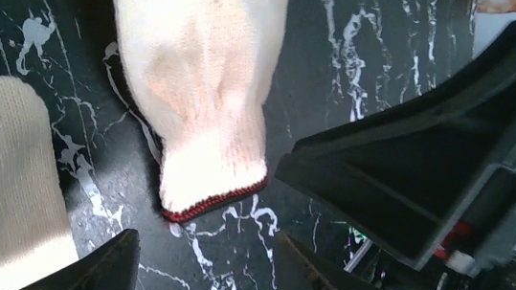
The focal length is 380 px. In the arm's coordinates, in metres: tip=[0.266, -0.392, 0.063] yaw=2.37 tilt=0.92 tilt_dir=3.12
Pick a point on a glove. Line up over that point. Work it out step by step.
Glove: at (200, 20)
Going straight down, the gripper lands at: (139, 208)
Offset right in the picture ≈ 0.027 m
Offset up in the picture ≈ 0.084 m
Picture right, in the arm's axes = (cos(yaw), sin(yaw)) = (cos(2.37), sin(2.37)) = (-0.717, 0.697)
Picture up, in the arm's axes = (-sin(yaw), cos(yaw)) = (-0.697, -0.717)
Move = offset right * picture right + offset up * picture up = 0.027 * (-0.717, 0.697) + 0.084 * (-0.697, -0.717) = (-0.078, -0.041) m
Target = tip + move = (0.266, -0.392) + (-0.078, -0.041) = (0.188, -0.433) m
Distance to move = sqrt((-0.078)^2 + (-0.041)^2) = 0.088 m
Already lined up (within 0.02 m)? 0.088 >= 0.02, so no
